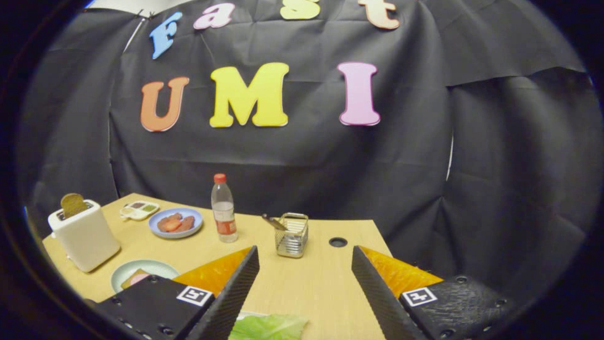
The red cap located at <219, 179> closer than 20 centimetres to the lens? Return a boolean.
False

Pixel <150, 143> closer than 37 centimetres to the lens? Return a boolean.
False

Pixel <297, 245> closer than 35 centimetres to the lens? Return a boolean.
False

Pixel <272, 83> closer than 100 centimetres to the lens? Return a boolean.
True

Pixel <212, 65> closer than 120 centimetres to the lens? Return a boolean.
True

